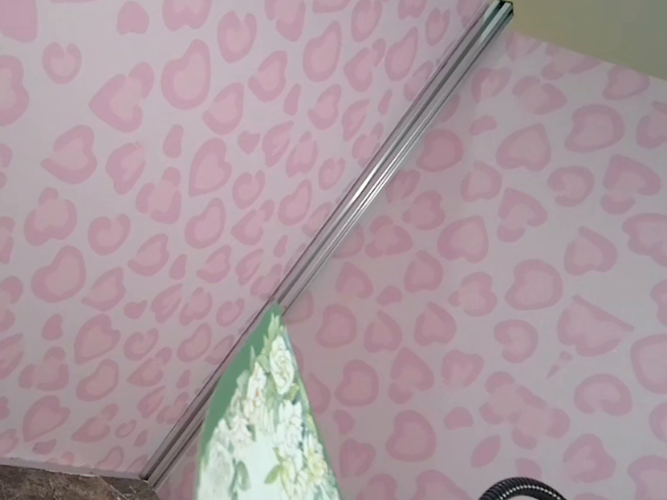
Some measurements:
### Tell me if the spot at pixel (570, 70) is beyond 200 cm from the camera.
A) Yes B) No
B) No

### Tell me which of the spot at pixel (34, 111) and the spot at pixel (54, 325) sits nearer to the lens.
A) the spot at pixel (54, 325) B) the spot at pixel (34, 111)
B) the spot at pixel (34, 111)

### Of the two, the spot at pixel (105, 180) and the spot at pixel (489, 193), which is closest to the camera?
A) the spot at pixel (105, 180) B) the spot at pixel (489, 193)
A) the spot at pixel (105, 180)

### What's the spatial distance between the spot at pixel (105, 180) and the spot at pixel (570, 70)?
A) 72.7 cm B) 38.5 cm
A) 72.7 cm

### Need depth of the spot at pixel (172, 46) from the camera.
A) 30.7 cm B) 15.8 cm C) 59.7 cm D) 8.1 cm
C) 59.7 cm

